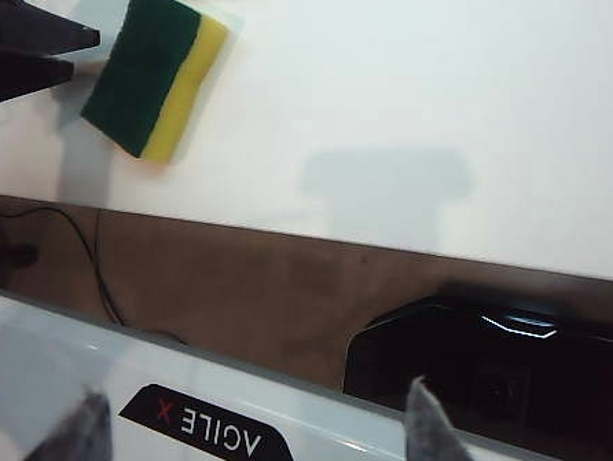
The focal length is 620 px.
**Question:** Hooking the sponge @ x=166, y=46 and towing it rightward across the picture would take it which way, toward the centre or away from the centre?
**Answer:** toward the centre

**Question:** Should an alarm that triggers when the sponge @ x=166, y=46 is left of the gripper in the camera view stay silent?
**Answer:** no

